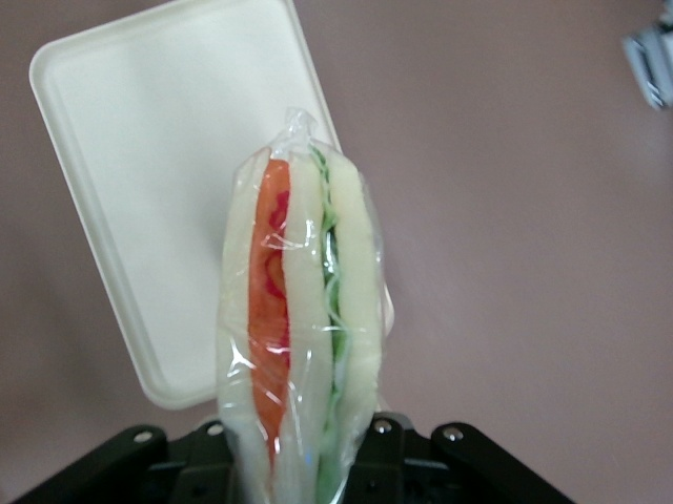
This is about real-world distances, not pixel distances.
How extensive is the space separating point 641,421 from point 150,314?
1.744 ft

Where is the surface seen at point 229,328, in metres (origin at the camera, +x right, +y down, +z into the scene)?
(-0.034, 0.023, 0.125)

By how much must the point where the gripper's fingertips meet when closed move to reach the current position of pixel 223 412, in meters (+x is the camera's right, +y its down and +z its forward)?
(-0.024, -0.007, -0.038)

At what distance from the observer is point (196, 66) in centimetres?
40.1

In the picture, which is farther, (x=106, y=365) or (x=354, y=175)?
(x=106, y=365)

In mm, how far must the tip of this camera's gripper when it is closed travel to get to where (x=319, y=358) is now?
42

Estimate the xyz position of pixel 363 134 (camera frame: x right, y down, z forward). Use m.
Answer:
(0.022, -0.119, 0.409)

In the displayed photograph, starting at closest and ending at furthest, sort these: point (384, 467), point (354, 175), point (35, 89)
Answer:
point (384, 467)
point (354, 175)
point (35, 89)

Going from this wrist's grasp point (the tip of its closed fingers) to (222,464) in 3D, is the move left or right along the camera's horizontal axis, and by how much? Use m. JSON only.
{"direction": "left", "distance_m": 0.017}

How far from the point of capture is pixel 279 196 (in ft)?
0.451

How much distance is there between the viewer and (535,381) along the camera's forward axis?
16.81 inches

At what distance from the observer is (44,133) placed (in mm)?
402

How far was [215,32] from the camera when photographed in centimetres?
40.0

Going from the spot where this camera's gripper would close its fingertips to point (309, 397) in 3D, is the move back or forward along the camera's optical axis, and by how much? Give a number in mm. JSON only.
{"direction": "back", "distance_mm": 40}

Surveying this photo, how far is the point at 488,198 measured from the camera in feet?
1.363

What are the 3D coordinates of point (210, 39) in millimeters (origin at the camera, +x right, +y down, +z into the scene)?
(-130, -213, 400)

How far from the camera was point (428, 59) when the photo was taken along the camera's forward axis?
1.334ft

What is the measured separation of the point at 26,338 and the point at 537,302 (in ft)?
1.742

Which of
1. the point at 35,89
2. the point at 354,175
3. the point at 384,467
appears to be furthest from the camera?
the point at 35,89

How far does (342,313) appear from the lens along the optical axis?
0.413ft

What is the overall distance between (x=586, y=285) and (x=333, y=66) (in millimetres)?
345

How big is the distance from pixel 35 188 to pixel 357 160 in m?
0.326

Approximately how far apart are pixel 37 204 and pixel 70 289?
0.092 metres

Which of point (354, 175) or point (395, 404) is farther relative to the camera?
point (395, 404)

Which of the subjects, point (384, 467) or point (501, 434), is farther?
point (501, 434)

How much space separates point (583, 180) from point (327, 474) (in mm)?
420

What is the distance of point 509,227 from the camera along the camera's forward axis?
418 millimetres
